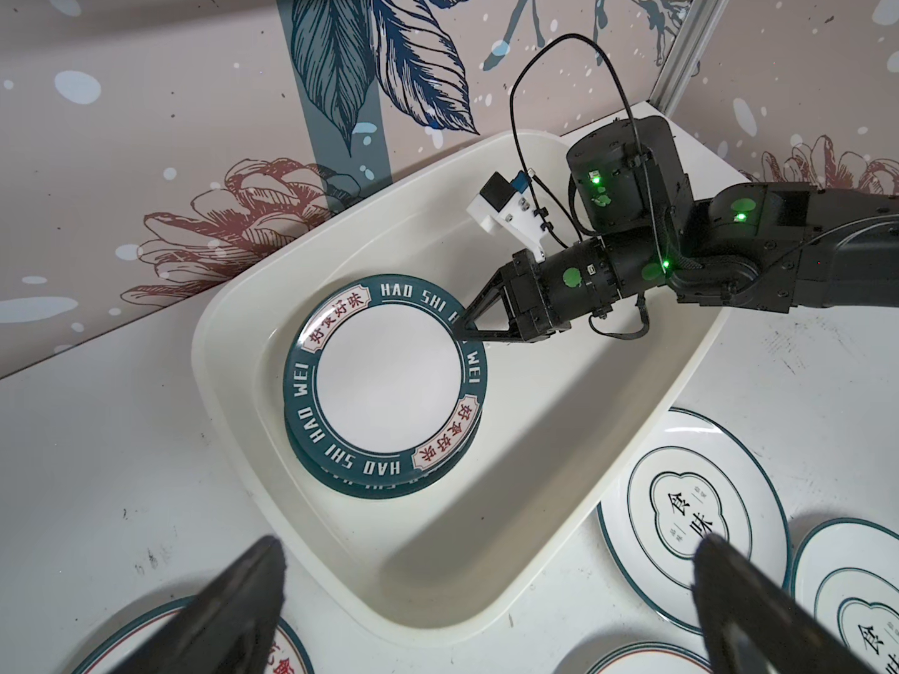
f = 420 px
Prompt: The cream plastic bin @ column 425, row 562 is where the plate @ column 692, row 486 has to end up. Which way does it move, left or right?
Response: left

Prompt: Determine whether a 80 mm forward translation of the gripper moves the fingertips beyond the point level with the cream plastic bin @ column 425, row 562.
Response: no

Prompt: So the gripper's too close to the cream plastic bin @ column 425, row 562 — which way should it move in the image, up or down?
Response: up

